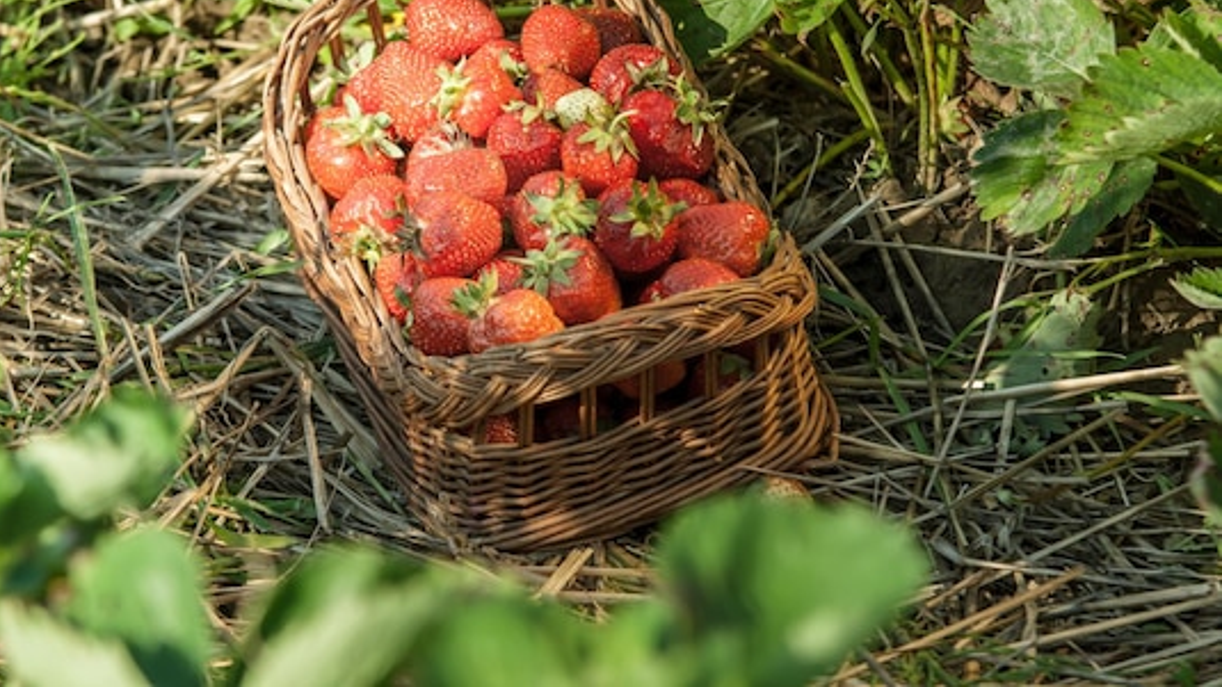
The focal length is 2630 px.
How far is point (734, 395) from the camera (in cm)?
100.7
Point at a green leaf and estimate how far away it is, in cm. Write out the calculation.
Location: (108, 455)
Opposite edges: (33, 482), (183, 423)
Span in the image = √((183 − 33)² + (482 − 423)²) = 161 px
Physical span ≈ 4.4 cm
Depth = focal length × physical span / span in the image = 2630 × 4.4 / 161 = 71.9 cm
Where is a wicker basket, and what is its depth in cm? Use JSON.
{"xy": [565, 357], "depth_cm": 95.5}
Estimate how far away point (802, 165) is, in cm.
120.5
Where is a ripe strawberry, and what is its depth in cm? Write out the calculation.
Location: (453, 167)
Opposite edges: (405, 160), (505, 179)
Span in the image = √((505 − 405)² + (179 − 160)²) = 102 px
Physical span ≈ 4.1 cm
Depth = focal length × physical span / span in the image = 2630 × 4.1 / 102 = 105.7 cm
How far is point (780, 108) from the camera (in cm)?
123.3
